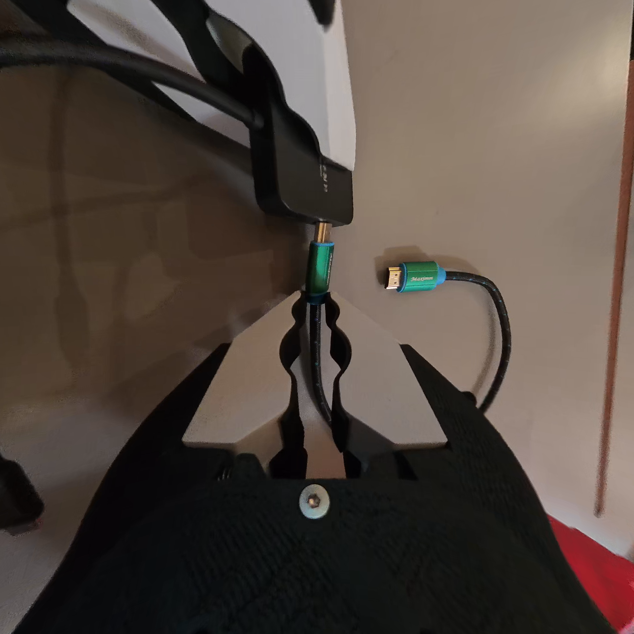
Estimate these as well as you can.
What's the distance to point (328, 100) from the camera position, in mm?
93 mm.
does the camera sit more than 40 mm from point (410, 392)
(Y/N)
Y
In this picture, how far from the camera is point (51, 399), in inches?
I'd say 4.7 in.
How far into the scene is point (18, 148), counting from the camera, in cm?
Point (18, 148) sits about 10.3 cm away.
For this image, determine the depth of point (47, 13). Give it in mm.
Maybe 78 mm.
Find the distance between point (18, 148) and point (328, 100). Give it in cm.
Close to 12.1 cm.
